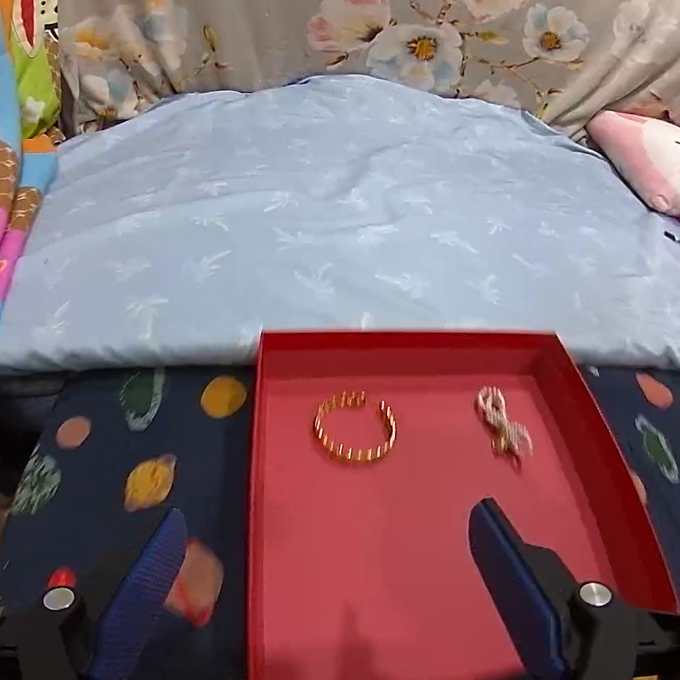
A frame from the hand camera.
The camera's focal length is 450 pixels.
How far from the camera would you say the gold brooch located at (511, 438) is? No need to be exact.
30 cm
